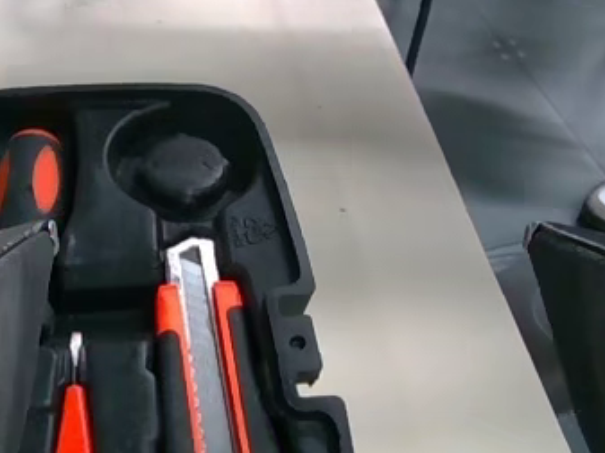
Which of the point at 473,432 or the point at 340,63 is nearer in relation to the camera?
the point at 473,432

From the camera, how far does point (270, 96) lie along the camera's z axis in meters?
0.325

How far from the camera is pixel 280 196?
0.254 metres

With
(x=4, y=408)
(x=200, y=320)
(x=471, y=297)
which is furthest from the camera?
(x=471, y=297)

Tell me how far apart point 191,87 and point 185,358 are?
114 millimetres

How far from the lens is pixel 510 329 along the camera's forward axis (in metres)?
0.265

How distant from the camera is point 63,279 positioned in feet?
0.747

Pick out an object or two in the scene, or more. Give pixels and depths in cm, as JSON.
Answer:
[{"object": "utility knife", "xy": [210, 444], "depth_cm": 20.6}]

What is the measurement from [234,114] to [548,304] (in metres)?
0.194

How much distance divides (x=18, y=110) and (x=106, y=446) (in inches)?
5.46

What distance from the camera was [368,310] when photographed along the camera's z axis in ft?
0.853

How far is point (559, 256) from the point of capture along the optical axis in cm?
10.1

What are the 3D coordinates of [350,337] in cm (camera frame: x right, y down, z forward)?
(1.6, 3.8, 25.2)

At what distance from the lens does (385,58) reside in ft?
1.169

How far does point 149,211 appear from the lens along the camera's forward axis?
247mm

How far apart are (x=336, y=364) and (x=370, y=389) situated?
0.045 feet

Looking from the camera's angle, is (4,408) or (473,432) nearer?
(4,408)

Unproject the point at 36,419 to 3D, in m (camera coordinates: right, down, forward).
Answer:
(-0.076, 0.056, 0.198)
